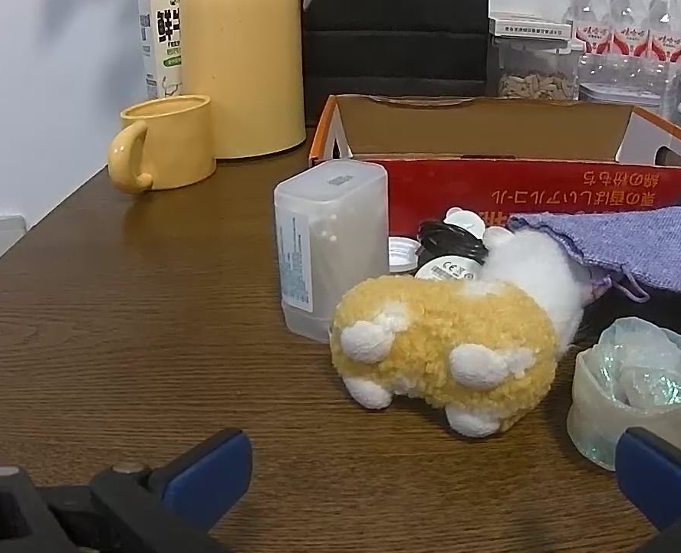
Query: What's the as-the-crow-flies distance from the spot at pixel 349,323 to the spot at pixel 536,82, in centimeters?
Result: 56.7 centimeters
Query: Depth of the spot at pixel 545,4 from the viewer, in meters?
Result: 0.740 meters
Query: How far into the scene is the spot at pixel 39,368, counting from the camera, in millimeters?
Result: 304 millimeters
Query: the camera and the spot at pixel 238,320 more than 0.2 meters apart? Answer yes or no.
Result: yes
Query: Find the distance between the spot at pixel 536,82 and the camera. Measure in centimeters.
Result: 67.9 centimeters
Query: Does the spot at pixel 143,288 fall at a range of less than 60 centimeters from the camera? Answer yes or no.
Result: yes
